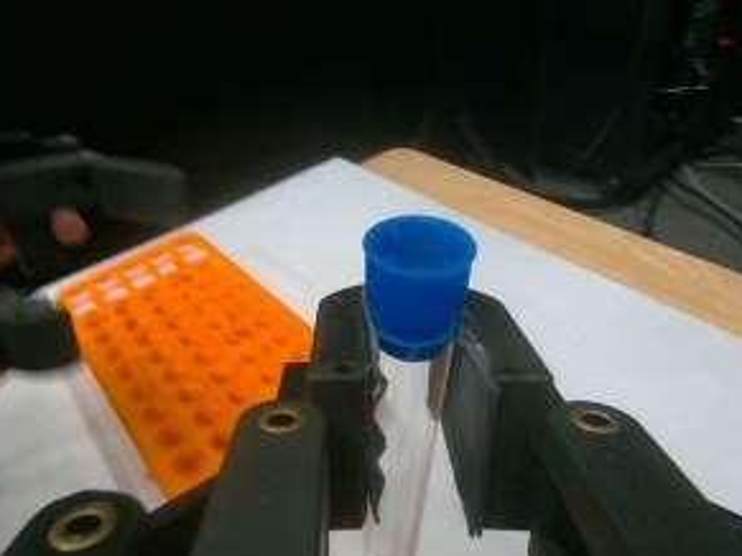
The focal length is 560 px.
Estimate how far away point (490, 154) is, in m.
1.659
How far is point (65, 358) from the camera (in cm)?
15.3
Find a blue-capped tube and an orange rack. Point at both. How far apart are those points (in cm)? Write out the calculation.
Blue-capped tube: at (416, 248), depth ≈ 7.3 cm
Orange rack: at (192, 337), depth ≈ 36.1 cm
Offset in the image plane ≈ 11.5 cm
Depth offset = 36.1 - 7.3 = 28.8 cm
Straight-line distance = sqrt(offset in the image plane^2 + depth offset^2) = sqrt(11.5^2 + 28.8^2) = 31.0 cm
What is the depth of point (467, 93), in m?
1.624
